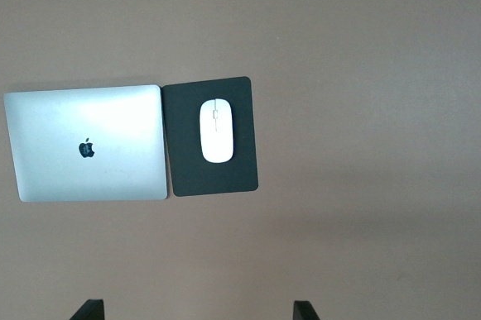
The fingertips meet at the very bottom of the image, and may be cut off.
> If I'm the end effector, what's the offset to the mouse at (217, 139) from my fingertips? [cm] A rough figure will do. Format: JSON Use signs: + is right and up and forward.
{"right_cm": 1, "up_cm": 13, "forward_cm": 43}
